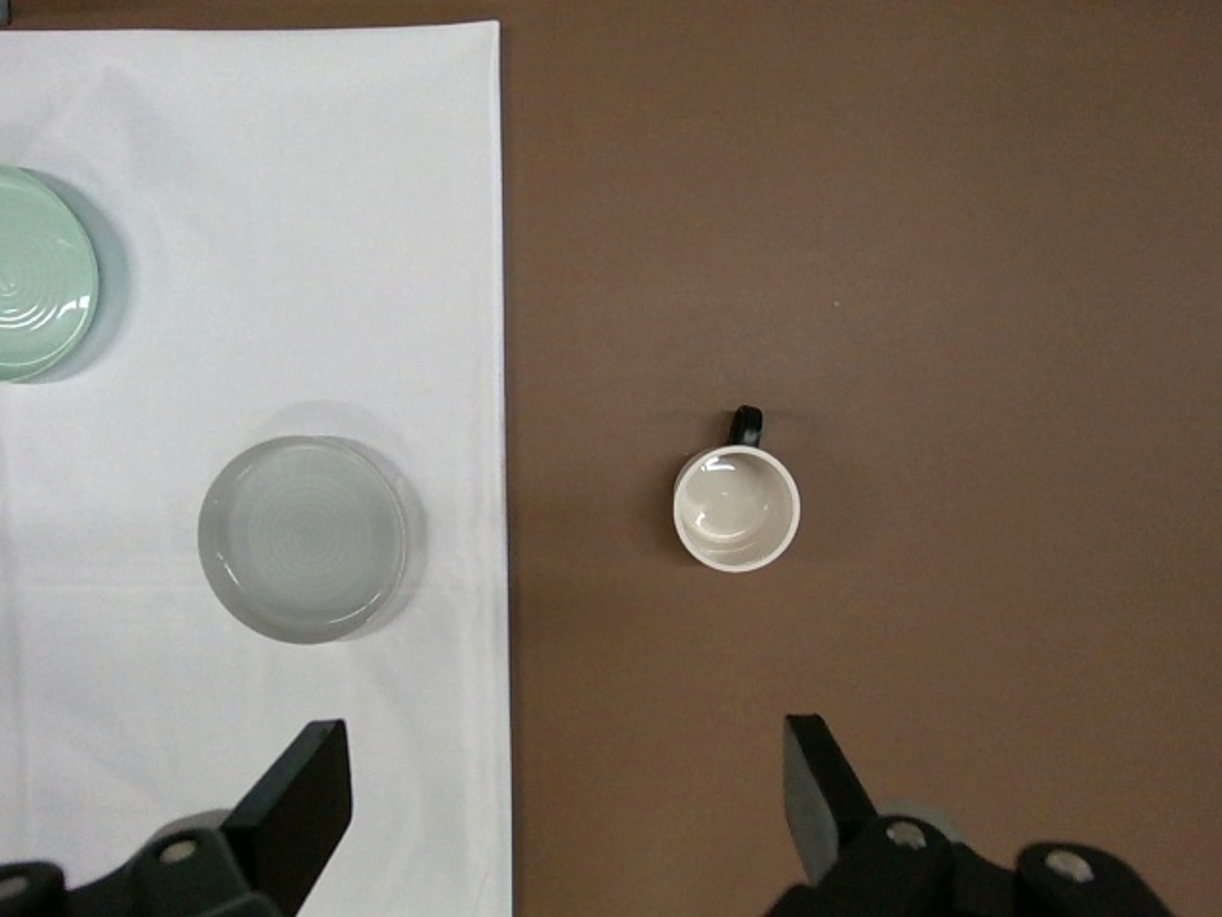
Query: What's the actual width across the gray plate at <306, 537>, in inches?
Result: It measures about 7.4 inches.
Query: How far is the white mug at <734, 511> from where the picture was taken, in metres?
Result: I'd estimate 0.638 metres.
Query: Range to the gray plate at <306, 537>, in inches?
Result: 25.6 inches from the camera.
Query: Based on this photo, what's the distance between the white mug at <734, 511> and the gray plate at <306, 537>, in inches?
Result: I'd say 14.8 inches.
